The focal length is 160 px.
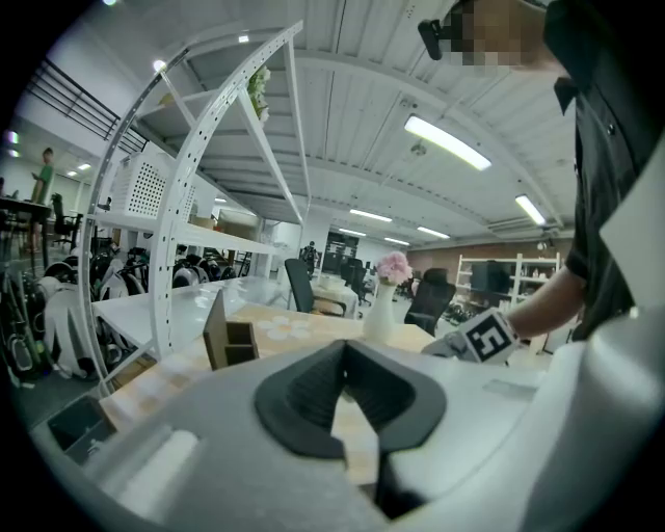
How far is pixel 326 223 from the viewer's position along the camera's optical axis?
471.6cm

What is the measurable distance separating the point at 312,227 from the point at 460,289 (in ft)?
16.60

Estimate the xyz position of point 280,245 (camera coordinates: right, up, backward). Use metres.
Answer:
(-0.639, 0.190, -1.584)

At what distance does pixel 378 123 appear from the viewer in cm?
164.2

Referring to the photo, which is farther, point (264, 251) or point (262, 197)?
point (262, 197)

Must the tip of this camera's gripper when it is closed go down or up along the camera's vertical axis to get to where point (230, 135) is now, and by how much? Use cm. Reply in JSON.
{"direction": "up", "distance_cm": 58.2}

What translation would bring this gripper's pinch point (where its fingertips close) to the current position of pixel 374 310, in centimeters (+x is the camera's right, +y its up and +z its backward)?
(10.6, -10.4, -40.1)

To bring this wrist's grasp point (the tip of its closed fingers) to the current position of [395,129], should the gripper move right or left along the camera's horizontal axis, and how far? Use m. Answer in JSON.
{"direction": "right", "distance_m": 0.733}

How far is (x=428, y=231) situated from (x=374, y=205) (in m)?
1.93

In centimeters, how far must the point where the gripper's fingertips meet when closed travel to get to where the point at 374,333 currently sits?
42.4

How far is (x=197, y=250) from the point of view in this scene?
107.72 inches

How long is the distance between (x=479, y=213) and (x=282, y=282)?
187.59 inches

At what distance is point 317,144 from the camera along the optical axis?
2.29 metres

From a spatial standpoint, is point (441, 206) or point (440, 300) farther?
point (441, 206)

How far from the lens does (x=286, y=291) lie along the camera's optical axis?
169.0 centimetres

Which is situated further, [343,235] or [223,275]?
[343,235]

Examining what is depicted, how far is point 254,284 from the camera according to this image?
154.9 cm

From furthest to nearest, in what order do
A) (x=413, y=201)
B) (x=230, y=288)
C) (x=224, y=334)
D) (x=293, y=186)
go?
(x=413, y=201), (x=293, y=186), (x=230, y=288), (x=224, y=334)

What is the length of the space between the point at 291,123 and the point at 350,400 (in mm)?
1363

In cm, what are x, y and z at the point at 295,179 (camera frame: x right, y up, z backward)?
(-51.5, 96.8, -163.0)

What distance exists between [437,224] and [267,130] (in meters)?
5.21

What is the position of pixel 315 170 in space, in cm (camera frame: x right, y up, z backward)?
(-55.5, 203.7, -311.9)

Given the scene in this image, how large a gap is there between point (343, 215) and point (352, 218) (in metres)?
0.30

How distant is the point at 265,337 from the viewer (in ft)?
1.32

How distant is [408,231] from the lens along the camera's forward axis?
16.117 ft

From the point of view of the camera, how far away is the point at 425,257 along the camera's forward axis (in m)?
5.37

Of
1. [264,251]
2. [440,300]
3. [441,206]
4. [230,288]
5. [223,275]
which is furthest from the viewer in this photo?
[441,206]
